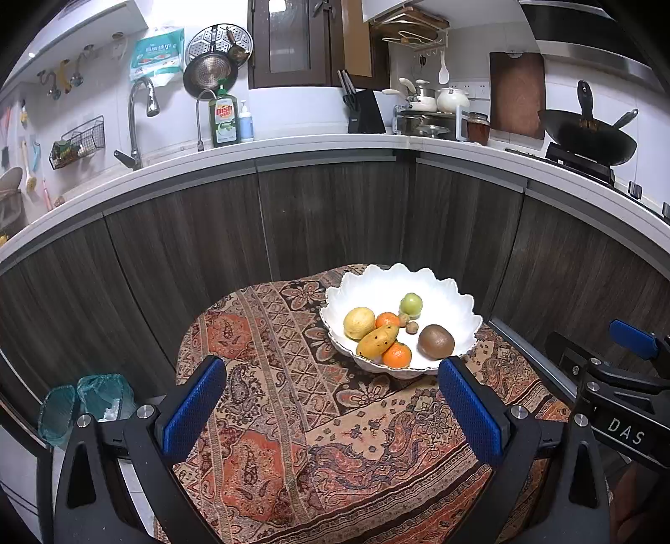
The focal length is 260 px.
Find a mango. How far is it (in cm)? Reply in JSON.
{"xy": [378, 340], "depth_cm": 36.8}
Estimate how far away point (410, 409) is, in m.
0.335
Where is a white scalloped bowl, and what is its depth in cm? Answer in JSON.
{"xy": [452, 301], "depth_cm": 47.1}
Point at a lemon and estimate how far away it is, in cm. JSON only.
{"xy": [359, 322], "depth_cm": 42.5}
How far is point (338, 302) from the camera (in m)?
0.486
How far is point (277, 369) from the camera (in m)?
0.406
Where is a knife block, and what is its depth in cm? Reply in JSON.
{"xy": [364, 111], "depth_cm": 96.5}
